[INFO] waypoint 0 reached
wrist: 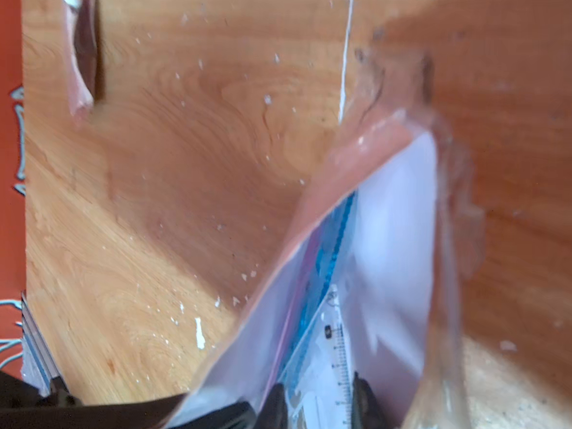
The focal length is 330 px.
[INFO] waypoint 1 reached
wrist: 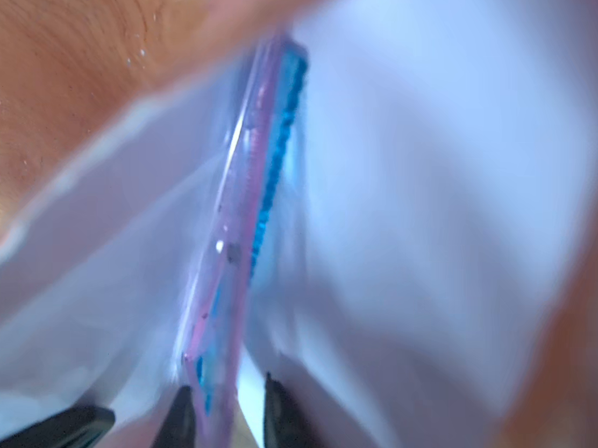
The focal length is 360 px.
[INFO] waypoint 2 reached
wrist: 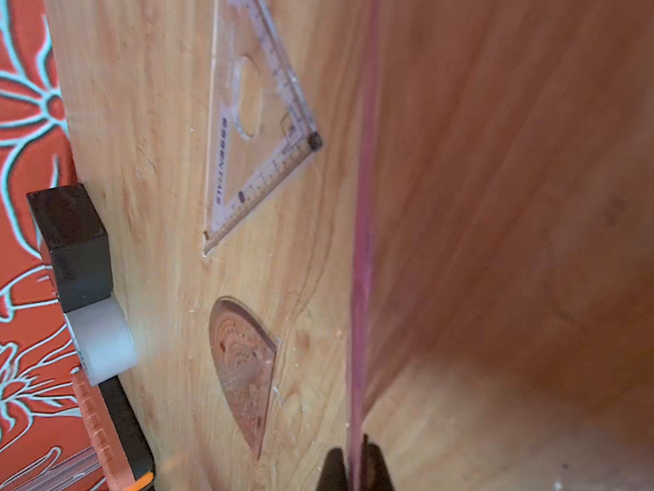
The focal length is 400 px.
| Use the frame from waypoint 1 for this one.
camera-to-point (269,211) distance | 10.3cm |
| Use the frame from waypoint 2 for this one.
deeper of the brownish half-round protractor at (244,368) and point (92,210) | point (92,210) |
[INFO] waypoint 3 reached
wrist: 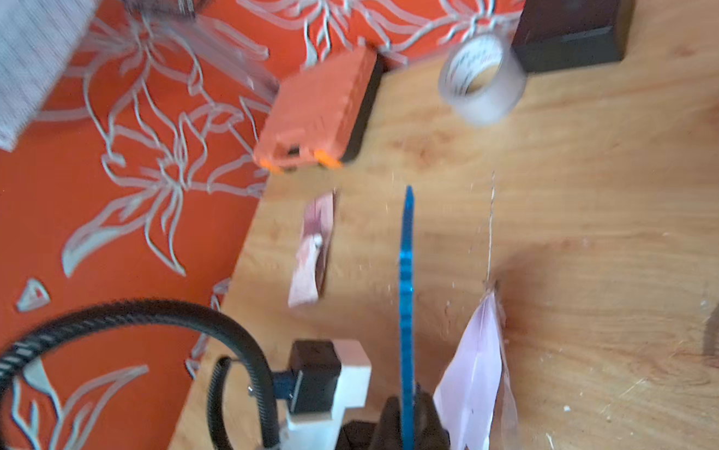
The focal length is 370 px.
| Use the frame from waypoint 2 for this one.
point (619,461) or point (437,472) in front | point (619,461) |
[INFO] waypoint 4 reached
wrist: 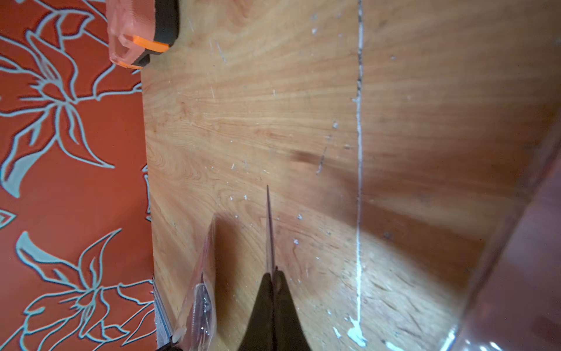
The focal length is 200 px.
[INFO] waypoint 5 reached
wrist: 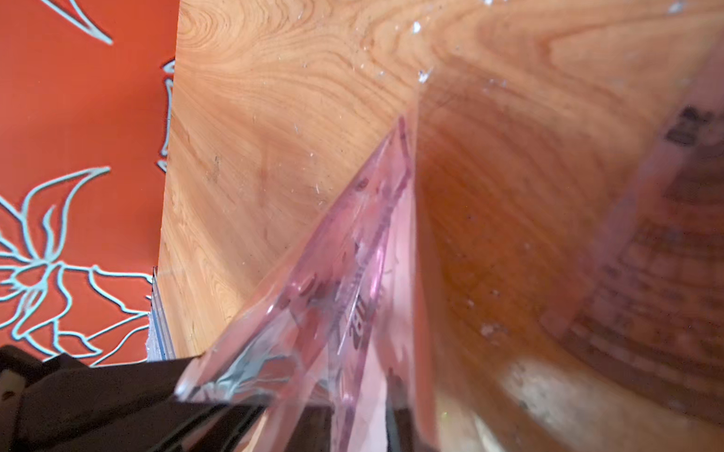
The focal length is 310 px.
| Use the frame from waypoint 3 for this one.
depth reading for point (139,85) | 70.7cm |
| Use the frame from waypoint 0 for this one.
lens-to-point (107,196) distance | 31.9cm |
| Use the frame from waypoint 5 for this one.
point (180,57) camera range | 38.7cm |
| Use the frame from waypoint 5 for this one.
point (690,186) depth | 6.2cm |
